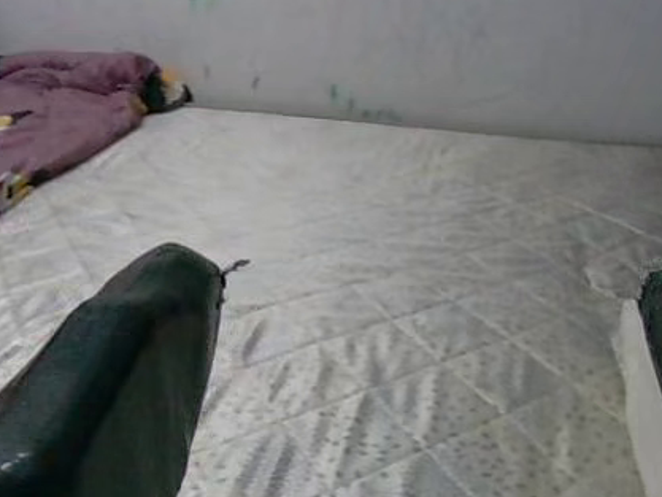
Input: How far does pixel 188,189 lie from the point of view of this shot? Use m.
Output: 1.140 m
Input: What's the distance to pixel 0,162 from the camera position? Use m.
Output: 1.183 m
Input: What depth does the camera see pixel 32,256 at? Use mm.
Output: 947 mm
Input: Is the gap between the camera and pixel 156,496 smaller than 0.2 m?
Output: yes
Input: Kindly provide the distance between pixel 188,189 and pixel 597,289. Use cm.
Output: 69.0 cm
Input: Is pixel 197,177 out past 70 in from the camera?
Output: no
